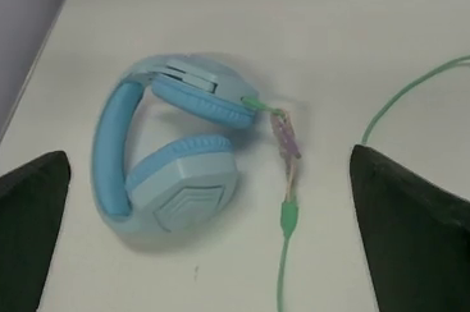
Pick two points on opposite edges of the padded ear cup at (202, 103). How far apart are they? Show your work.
Physical size ≈ 10.2 cm
Edge pixels: (151, 84), (252, 123)
Size in pixels = √((252 − 151)² + (123 − 84)²) = 108 px
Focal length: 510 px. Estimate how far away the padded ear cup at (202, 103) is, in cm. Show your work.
Depth = focal length × physical size ÷ size in pixels = 510 × 10.2 ÷ 108 = 48.2 cm
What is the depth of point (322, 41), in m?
0.509
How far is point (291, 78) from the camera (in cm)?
51.2
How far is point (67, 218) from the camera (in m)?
0.614
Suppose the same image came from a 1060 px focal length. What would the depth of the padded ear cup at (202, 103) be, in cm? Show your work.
Depth = focal length × physical size ÷ size in pixels = 1060 × 10.2 ÷ 108 = 100.1 cm
